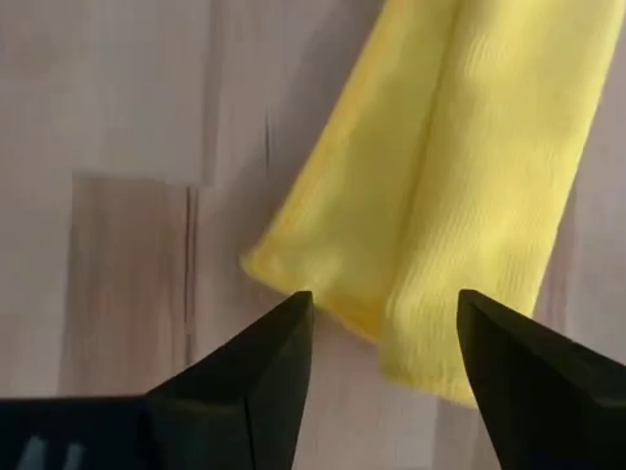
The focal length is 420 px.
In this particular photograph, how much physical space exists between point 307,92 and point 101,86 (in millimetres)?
68

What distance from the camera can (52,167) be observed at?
14.4 cm

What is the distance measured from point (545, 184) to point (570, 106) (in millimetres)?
31

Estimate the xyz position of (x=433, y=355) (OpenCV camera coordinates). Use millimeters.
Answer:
(38, 37, 128)

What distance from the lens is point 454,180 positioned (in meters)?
0.136

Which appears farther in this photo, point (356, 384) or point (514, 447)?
point (356, 384)

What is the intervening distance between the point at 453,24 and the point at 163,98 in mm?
104

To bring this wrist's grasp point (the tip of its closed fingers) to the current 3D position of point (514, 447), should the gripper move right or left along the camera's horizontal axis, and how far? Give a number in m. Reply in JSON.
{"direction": "right", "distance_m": 0.017}

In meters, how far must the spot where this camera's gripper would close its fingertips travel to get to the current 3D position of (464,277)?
0.039

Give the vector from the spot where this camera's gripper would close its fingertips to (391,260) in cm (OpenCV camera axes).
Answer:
(0.7, -1.1, 3.5)

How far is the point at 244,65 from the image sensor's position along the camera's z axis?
0.150 metres

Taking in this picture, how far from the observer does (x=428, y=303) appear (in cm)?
13.0

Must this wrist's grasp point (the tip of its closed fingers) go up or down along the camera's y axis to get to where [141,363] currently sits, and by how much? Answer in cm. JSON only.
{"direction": "down", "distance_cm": 2.4}

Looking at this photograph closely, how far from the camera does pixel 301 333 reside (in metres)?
0.087

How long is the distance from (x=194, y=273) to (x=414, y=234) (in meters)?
0.076

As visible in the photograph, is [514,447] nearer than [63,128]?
Yes

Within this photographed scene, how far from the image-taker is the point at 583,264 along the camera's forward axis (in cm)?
16.5

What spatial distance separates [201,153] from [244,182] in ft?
0.057

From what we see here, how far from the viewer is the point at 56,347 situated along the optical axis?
5.68 inches

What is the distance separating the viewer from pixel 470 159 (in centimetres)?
13.7

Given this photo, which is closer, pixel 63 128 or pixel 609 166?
pixel 63 128

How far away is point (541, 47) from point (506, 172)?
4.8cm

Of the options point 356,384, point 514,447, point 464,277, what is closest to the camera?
point 514,447

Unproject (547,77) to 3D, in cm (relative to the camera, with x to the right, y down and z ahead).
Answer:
(8.3, -5.6, 14.3)

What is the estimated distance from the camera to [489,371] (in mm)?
83

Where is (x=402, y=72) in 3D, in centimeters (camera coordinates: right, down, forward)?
(3.2, -5.7, 14.7)

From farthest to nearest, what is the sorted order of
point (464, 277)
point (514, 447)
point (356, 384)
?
point (356, 384) → point (464, 277) → point (514, 447)
